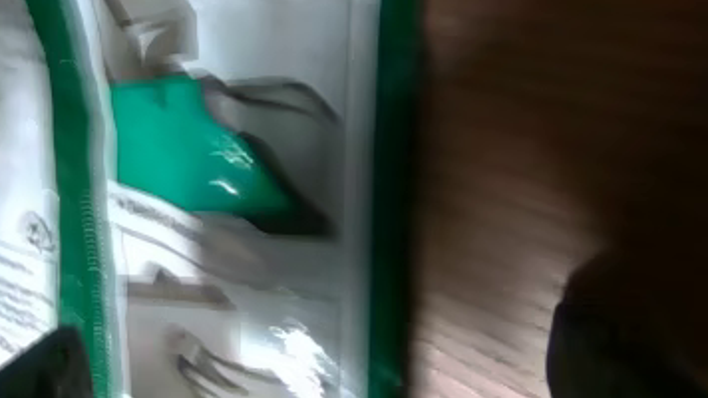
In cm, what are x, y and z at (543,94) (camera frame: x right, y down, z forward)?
(2.7, -1.5, 9.3)

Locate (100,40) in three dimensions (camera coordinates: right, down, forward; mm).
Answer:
(-52, -32, 125)

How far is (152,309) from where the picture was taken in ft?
0.454

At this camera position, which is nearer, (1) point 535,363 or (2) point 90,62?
(1) point 535,363

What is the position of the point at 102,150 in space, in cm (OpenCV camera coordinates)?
(-5.4, -1.0, 13.4)

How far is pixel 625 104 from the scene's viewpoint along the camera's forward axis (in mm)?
88

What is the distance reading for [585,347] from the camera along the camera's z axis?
0.292ft

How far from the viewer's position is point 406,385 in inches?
4.62

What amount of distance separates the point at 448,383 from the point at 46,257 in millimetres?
101

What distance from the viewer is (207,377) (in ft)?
0.447

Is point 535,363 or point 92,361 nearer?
point 535,363

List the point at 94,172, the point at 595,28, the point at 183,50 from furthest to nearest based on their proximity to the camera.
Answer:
the point at 94,172, the point at 183,50, the point at 595,28

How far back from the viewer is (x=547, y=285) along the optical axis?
0.330 feet

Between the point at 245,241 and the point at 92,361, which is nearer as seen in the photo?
the point at 245,241

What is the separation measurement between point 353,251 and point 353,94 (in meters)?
0.027

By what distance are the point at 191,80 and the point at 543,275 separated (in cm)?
6.9

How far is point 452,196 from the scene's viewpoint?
104mm

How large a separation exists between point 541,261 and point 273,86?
51 mm

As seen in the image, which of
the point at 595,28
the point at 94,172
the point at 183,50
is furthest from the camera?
the point at 94,172

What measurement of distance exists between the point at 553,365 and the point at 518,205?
0.024 metres

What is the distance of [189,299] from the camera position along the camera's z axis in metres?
0.132

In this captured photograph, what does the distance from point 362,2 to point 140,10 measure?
0.046 m

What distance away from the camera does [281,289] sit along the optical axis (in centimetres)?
12.1
